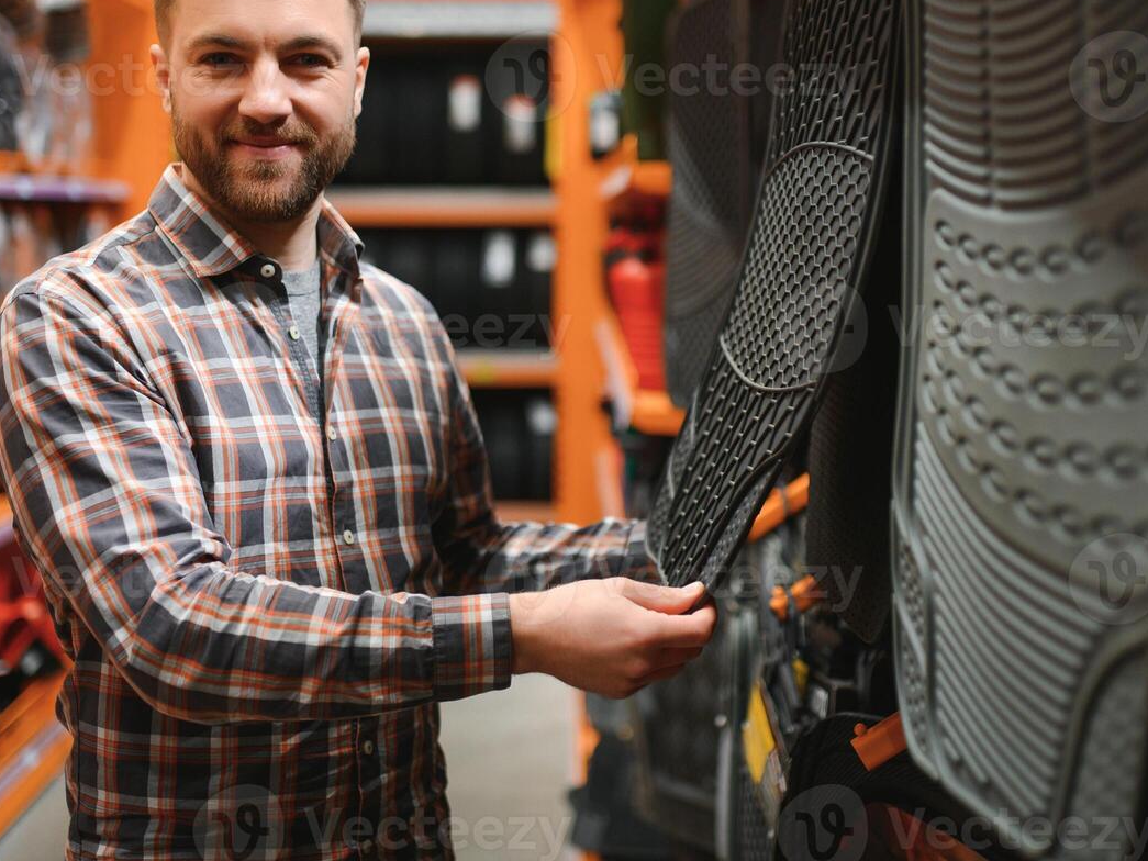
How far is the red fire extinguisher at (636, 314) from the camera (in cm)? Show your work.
Edge pixels: (638, 255), (640, 389)
Physical span ≈ 27.9 cm
Span in the image = √((640 - 638)² + (389 - 255)²) = 134 px
Focal length ≈ 1060 px
Depth = focal length · physical span / span in the image = 1060 · 27.9 / 134 = 220.7 cm
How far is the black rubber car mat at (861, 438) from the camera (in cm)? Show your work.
Edge pixels: (890, 185), (872, 643)
Physical span ≈ 36.8 cm
Span in the image = √((890 - 872)² + (643 - 185)²) = 458 px
Depth = focal length · physical span / span in the image = 1060 · 36.8 / 458 = 85.2 cm
